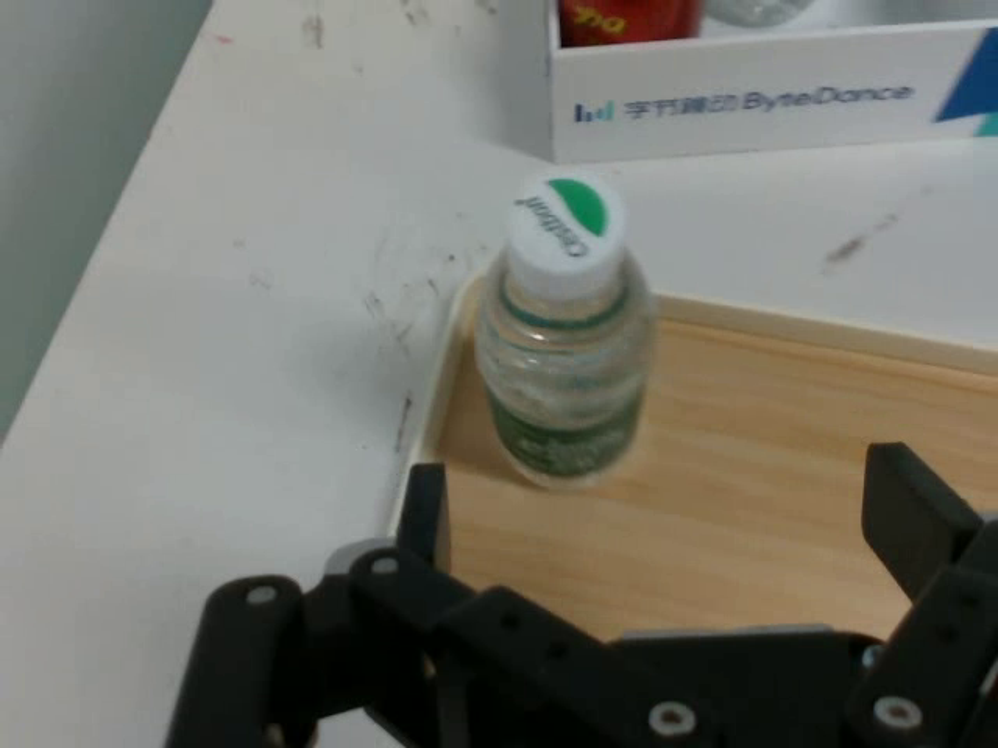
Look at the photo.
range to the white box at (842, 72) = 0.409 m.
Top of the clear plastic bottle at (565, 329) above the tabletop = 0.190 m.
